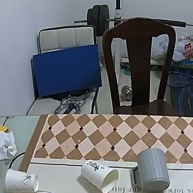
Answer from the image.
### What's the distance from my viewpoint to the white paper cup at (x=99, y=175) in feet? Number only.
1.8

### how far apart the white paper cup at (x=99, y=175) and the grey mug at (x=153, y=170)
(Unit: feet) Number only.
0.5

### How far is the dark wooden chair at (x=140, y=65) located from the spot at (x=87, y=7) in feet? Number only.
4.5

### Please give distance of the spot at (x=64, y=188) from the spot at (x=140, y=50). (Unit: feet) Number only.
2.9

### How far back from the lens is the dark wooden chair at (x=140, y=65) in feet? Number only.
4.1

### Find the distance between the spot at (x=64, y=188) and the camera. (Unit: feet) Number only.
1.9

